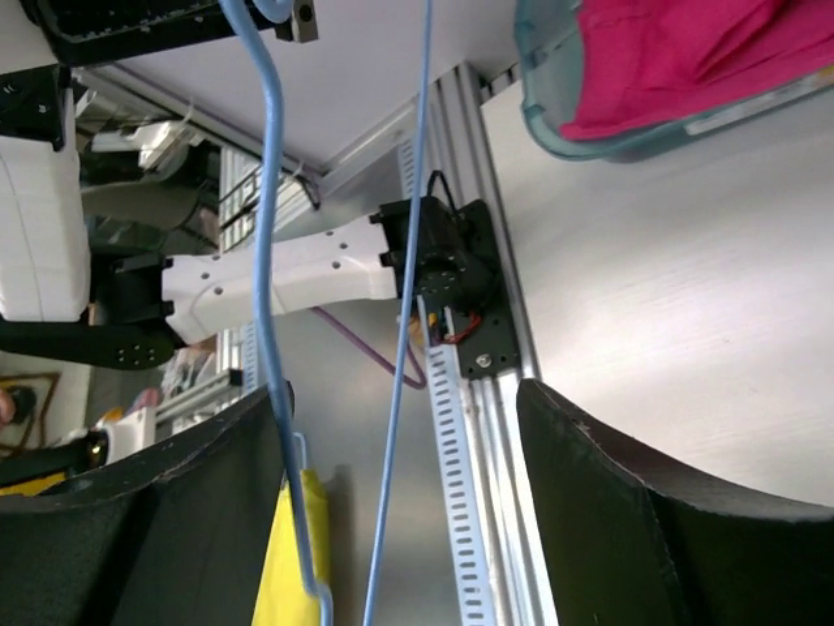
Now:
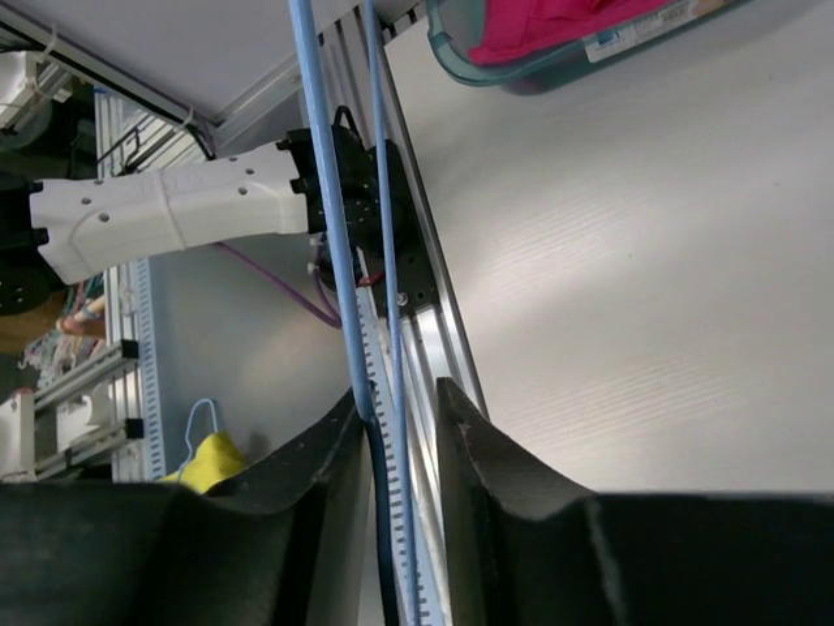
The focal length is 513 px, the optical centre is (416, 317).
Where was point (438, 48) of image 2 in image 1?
[531, 120]
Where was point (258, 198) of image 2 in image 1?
[350, 272]
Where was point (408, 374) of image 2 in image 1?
[486, 434]
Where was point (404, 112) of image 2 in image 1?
[497, 173]
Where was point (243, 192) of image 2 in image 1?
[336, 266]
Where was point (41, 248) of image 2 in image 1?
[167, 318]
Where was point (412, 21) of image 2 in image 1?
[509, 81]
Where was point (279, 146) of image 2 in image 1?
[372, 219]
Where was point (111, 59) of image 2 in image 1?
[236, 122]
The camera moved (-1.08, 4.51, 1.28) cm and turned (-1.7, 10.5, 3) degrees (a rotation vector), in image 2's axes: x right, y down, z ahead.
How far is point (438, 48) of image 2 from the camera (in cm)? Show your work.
Same point in image 1: (531, 120)
Lens distortion: small
Without the rotation = (531, 120) rotated by (1.7, -10.5, -3) degrees = (425, 104)
Shift in y = 104 - 48 = 56 px
Pixels from centre = 104 - 317 = -213 px
Depth = (focal length * move down - pixels from centre * move ahead) / shift = (513 * 4.51 - (-213) * 1.28) / 56 = (2313.63 - (-272.64)) / 56 = 2586.27 / 56 = 46.2 cm
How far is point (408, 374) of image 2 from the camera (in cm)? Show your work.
Same point in image 1: (486, 434)
Lens distortion: small
Without the rotation = (486, 434) rotated by (1.7, -10.5, -3) degrees = (397, 416)
Shift in y = 416 - 374 = 42 px
Pixels from centre = 416 - 317 = 99 px
Depth = (focal length * move down - pixels from centre * move ahead) / shift = (513 * 4.51 - 99 * 1.28) / 42 = (2313.63 - 126.72) / 42 = 2186.91 / 42 = 52.1 cm
